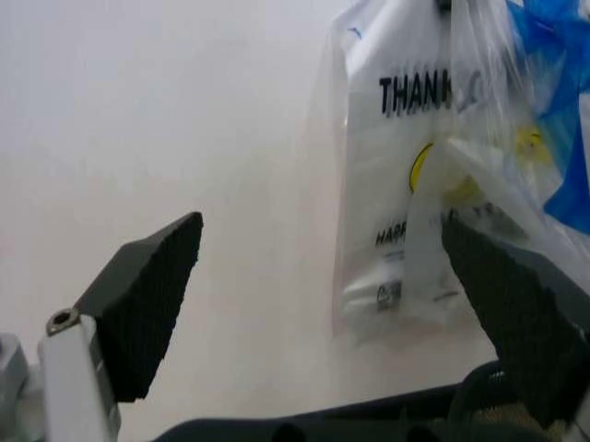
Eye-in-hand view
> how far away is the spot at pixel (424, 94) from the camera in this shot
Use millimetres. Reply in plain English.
Relative to the camera, the spot at pixel (424, 94) sits at a depth of 374 millimetres.
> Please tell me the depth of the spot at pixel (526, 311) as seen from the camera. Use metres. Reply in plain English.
Seen from the camera, the spot at pixel (526, 311) lies at a depth of 0.084 metres.
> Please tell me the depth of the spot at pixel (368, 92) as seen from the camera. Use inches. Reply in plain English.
Along the camera's viewing axis, the spot at pixel (368, 92) is 12.9 inches out.
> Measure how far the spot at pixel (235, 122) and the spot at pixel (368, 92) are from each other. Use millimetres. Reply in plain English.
Straight-line distance, the spot at pixel (235, 122) to the spot at pixel (368, 92): 165 millimetres.
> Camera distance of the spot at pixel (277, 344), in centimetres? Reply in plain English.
Seen from the camera, the spot at pixel (277, 344) lies at a depth of 47.8 centimetres.
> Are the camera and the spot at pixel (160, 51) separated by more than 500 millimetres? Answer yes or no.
No.
